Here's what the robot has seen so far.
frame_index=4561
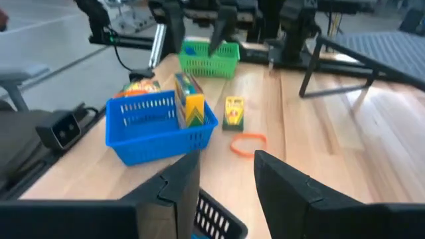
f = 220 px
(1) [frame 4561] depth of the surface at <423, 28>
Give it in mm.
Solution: 3302 millimeters.
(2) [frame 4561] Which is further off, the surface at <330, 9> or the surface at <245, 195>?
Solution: The surface at <330, 9>.
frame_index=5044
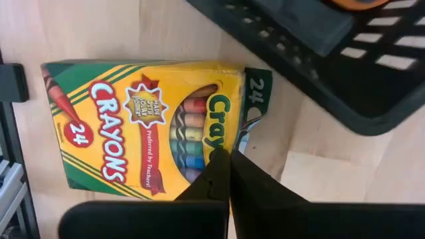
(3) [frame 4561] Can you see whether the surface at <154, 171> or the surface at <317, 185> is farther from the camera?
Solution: The surface at <154, 171>.
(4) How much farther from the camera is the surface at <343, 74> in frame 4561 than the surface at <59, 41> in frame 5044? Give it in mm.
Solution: 468 millimeters.
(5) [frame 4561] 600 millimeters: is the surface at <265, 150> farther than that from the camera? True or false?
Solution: False.
